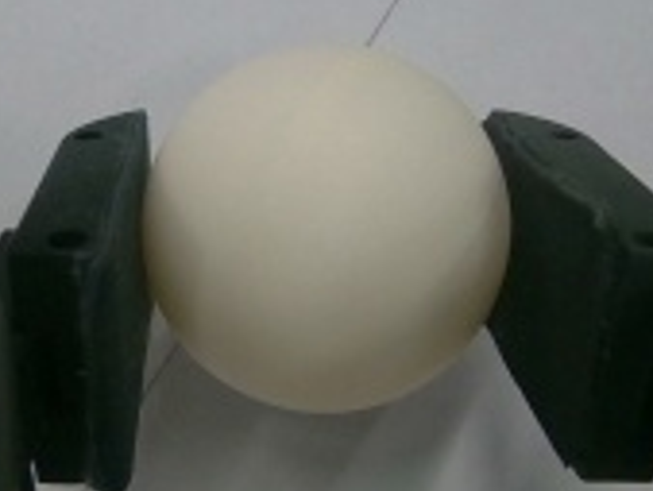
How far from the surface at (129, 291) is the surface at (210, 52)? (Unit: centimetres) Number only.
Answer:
5.7
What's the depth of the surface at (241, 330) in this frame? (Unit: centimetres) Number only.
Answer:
8.3
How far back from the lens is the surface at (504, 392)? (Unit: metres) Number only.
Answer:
0.117
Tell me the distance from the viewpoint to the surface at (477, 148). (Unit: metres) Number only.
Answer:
0.092
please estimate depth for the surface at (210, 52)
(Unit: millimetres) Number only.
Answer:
131
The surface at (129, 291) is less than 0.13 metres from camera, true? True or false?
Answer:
True
